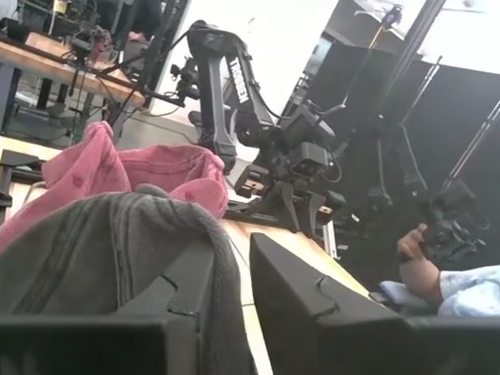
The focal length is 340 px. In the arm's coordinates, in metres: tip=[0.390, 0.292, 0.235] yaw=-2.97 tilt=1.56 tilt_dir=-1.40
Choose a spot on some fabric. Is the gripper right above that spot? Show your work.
Fabric: at (91, 170)
Spot straight below the gripper: below the picture
Error right in the picture ≈ -0.087 m
Error up in the picture ≈ 0.153 m
Picture right, in the arm's axes = (cos(yaw), sin(yaw)) = (cos(-2.97), sin(-2.97)) = (-0.985, -0.171)
Picture up, in the arm's axes = (-sin(yaw), cos(yaw)) = (0.171, -0.985)
Move = error right × picture right + error up × picture up = -0.087 × (-0.985, -0.171) + 0.153 × (0.171, -0.985) = (0.112, -0.136) m
Target = tip + move = (0.390, 0.292) + (0.112, -0.136) = (0.502, 0.156) m
Length of the move = √(0.112² + (-0.136)²) = 0.176 m
Lined up (within 0.02 m)? 0.176 ≥ 0.02, so no
